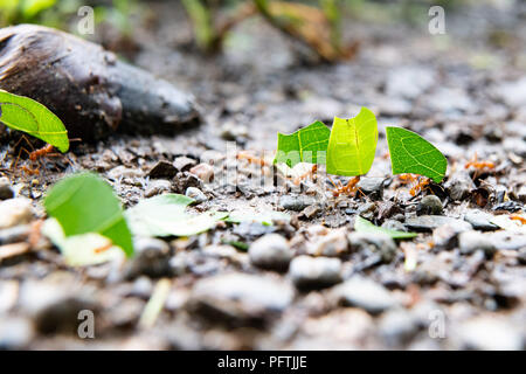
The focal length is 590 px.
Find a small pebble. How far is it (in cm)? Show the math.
Position in the image: (364, 295)
Opposite edges: (332, 289), (396, 302)
Apparent size = sqrt((396 - 332)**2 + (302 - 289)**2) = 65 px
Physical size ~ 1.0 cm
Depth = focal length * physical size / apparent size = 590 * 1.0 / 65 = 9.1 cm
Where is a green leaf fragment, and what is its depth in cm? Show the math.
Position in the image: (170, 217)
Opposite edges: (125, 215), (225, 217)
Apparent size = sqrt((225 - 125)**2 + (217 - 215)**2) = 100 px
Physical size ~ 1.8 cm
Depth = focal length * physical size / apparent size = 590 * 1.8 / 100 = 10.6 cm
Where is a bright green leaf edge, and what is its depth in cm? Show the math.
Position in the image: (89, 209)
Opposite edges: (54, 186), (132, 241)
Apparent size = sqrt((132 - 54)**2 + (241 - 186)**2) = 95 px
Physical size ~ 1.6 cm
Depth = focal length * physical size / apparent size = 590 * 1.6 / 95 = 9.9 cm
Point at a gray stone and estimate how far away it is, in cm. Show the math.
Position in the image: (240, 298)
Opposite edges: (188, 300), (292, 297)
Apparent size = sqrt((292 - 188)**2 + (300 - 297)**2) = 104 px
Physical size ~ 1.6 cm
Depth = focal length * physical size / apparent size = 590 * 1.6 / 104 = 9.1 cm
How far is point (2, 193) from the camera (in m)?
0.112
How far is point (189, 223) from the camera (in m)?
0.109
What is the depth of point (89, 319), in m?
0.087
